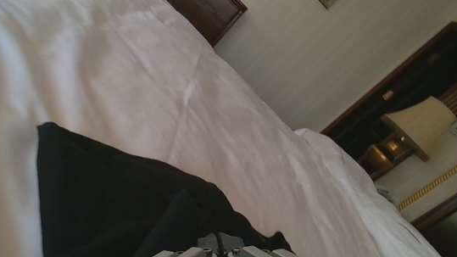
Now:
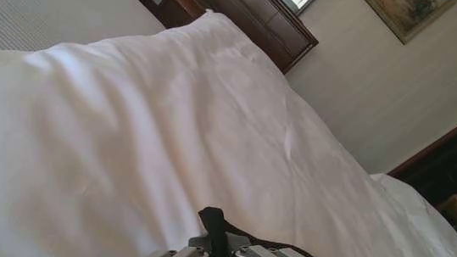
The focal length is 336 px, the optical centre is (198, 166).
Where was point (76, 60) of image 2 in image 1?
out of view
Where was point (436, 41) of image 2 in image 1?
[354, 5]
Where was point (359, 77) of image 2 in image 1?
[289, 42]
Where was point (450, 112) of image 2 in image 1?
[370, 71]
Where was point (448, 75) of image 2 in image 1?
[366, 37]
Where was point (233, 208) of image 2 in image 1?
[106, 133]
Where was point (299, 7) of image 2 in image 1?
out of view
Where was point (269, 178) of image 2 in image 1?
[152, 115]
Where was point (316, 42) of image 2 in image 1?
[245, 9]
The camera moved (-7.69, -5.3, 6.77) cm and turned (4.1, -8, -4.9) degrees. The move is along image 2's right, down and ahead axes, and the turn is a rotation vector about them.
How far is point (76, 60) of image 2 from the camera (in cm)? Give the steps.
Match in image 1: out of view, so can't triangulate
Estimated depth ≈ 29.2 cm
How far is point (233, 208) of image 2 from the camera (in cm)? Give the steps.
Match in image 1: (106, 133)
Lens distortion: small
Corrected for the turn = (106, 133) rotated by (-4.1, 8, 4.9) degrees = (157, 152)
Shift in x = 157 - 233 = -76 px
Pixels from centre = 157 - 198 = -41 px
Depth = (focal length * move right - pixels from centre * move ahead) / shift = (336 * (-7.69) - (-41) * 6.77) / (-76) = (-2583.84 - (-277.57)) / (-76) = -2306.27 / (-76) = 30.3 cm
